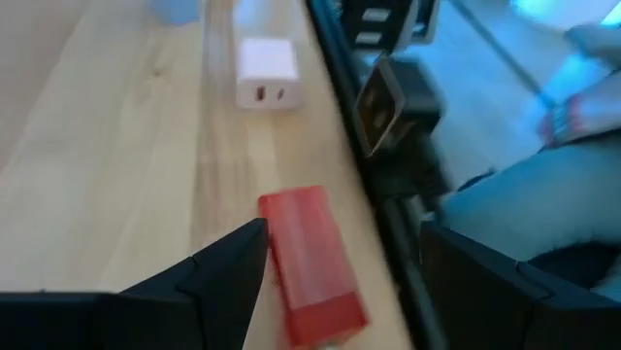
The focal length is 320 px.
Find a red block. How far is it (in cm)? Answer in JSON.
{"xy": [310, 264], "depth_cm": 10.8}
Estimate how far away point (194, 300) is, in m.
0.06
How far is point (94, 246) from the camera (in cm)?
14.5
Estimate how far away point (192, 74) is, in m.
0.23
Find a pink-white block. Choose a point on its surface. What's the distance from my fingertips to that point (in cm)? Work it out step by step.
Where the fingertips would meet: pixel (342, 233), depth ≈ 11.0 cm
Pink-white block: pixel (267, 72), depth ≈ 19.8 cm
Ahead = object depth − fingertip depth = 19.8 − 11.0 = 8.8 cm
Right of the fingertips ≈ -3.9 cm
Down from the fingertips ≈ -8.6 cm
Straight-line distance = √(ahead² + right² + down²) = √(8.8² + (-3.9)² + (-8.6)²) = 12.9 cm
